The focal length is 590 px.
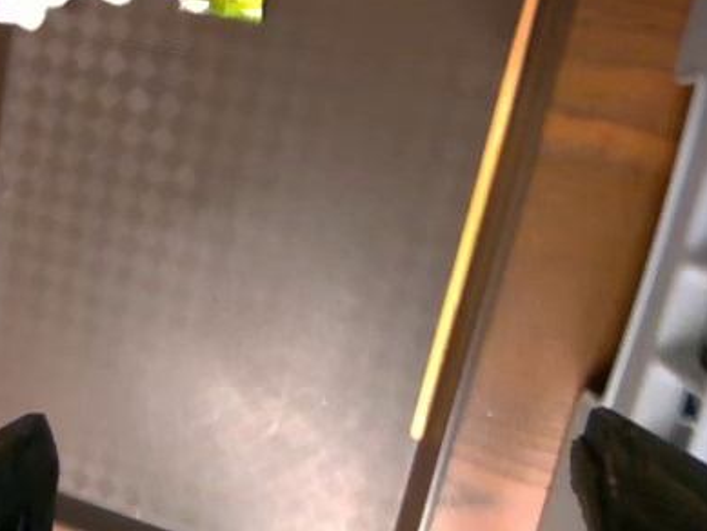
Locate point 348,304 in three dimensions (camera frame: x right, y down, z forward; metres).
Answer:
(-0.003, 0.020, 0.313)

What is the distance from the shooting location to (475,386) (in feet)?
1.029

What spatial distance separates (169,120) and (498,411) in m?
0.232

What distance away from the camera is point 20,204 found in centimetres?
32.8

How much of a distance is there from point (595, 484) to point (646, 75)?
0.796 ft

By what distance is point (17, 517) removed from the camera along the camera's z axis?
3.19 inches

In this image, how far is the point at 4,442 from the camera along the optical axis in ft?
0.256

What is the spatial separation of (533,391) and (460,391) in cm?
3.6

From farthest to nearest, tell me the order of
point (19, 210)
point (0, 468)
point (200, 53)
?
point (19, 210), point (200, 53), point (0, 468)

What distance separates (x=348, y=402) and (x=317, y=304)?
56 mm

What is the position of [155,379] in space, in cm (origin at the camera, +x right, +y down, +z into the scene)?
(-11.5, 6.6, 33.5)

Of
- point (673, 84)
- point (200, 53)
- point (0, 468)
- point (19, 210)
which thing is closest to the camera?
point (0, 468)

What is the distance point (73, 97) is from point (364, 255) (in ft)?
0.603

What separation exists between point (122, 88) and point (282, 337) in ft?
0.530

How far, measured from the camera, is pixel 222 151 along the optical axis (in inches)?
12.14

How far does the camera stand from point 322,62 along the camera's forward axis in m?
0.295

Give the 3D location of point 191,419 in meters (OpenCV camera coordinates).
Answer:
(-0.093, 0.088, 0.335)

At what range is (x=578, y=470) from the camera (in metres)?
0.100

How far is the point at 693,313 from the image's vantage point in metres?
0.235

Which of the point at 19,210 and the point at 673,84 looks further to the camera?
the point at 19,210

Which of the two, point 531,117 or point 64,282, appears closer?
point 531,117

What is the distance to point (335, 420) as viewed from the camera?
0.324 meters
